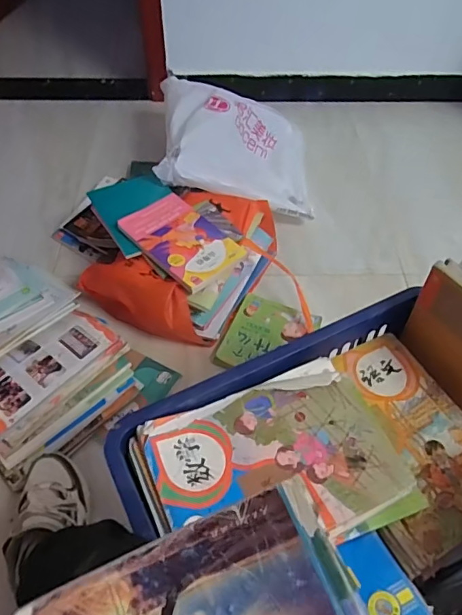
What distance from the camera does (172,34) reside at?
57.83 inches

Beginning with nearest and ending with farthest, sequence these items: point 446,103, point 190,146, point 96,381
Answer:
point 96,381 → point 190,146 → point 446,103

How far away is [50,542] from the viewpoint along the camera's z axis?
634mm

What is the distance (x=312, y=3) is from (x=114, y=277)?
1100mm

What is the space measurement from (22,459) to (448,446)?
0.654 meters

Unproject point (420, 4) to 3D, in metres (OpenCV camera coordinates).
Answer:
(0.557, -0.894, 1.431)

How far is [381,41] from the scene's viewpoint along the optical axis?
1498 mm

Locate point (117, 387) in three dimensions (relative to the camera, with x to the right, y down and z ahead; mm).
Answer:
(-207, 147, 888)

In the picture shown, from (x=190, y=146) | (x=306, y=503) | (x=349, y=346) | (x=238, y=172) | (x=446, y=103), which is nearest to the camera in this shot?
(x=306, y=503)

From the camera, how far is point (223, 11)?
1.463 meters

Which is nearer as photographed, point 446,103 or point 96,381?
point 96,381

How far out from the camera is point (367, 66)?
1539mm

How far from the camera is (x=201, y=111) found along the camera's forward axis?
1153mm

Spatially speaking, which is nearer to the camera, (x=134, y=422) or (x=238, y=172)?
(x=134, y=422)

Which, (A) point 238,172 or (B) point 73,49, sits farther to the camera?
(B) point 73,49

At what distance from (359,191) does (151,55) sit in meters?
0.736

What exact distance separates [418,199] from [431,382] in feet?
2.611

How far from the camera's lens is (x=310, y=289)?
109.7cm

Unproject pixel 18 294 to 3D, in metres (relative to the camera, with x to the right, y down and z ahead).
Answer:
(-0.443, -0.028, 1.013)

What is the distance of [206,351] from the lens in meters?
0.991

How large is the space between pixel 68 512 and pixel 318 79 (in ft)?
4.759

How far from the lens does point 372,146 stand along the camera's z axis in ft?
4.755

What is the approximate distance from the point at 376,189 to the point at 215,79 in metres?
0.650
